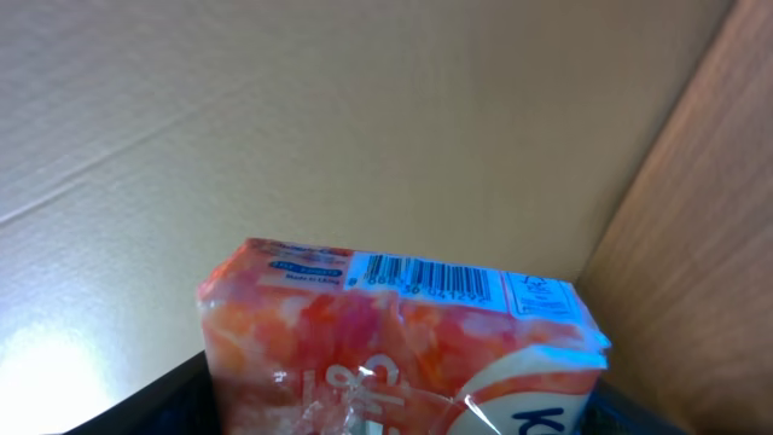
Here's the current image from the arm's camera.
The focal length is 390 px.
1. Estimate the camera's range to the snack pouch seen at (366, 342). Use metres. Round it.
0.06
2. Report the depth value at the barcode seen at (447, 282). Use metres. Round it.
0.07
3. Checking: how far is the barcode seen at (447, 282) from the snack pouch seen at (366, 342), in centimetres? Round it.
2
